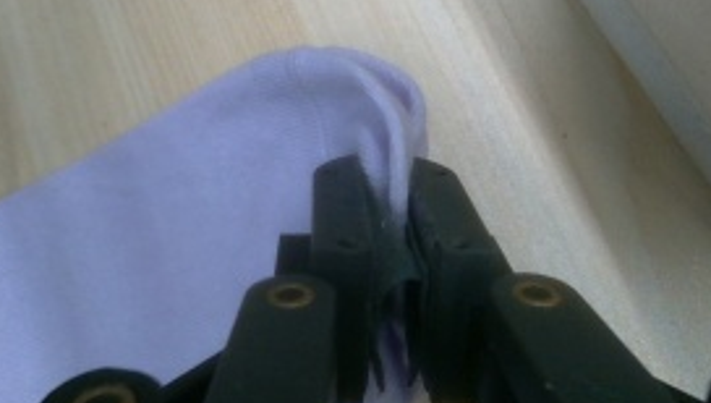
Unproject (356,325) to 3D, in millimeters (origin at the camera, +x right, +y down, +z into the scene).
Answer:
(0, 16, 75)

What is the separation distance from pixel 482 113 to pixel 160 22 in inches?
3.57

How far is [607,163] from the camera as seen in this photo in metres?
0.138

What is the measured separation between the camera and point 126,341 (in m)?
0.118

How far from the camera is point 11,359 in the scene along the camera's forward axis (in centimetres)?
11.7

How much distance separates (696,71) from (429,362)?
91 millimetres

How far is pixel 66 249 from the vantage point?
125 millimetres

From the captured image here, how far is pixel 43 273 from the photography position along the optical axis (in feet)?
0.406

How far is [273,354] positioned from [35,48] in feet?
0.455

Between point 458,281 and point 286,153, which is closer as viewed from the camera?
point 458,281

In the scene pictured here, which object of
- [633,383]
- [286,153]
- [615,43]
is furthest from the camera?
[615,43]

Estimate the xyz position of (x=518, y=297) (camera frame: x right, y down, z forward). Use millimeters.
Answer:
(19, 11, 69)

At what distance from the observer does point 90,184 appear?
0.133m

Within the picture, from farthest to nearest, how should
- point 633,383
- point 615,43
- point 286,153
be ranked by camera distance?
point 615,43 > point 286,153 > point 633,383

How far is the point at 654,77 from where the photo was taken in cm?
13.4

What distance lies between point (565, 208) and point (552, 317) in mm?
78

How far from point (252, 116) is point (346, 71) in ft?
0.081

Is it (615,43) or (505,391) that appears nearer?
(505,391)

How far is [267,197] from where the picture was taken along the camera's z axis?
0.385 feet

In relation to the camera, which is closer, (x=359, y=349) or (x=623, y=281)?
(x=359, y=349)

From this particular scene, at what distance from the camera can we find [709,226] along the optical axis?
13.4 centimetres

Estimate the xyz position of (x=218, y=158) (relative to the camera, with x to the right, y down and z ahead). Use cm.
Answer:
(-3.0, -0.9, 12.3)

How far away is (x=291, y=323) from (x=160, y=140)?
85 millimetres
